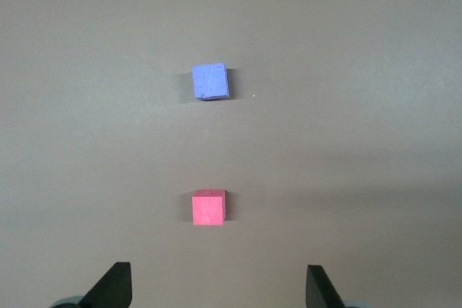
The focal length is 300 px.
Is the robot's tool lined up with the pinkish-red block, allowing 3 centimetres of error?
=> No
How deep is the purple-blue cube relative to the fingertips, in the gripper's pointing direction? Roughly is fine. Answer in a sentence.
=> The purple-blue cube is 41 centimetres ahead.
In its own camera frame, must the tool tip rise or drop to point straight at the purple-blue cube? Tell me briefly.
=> Up, in the image.
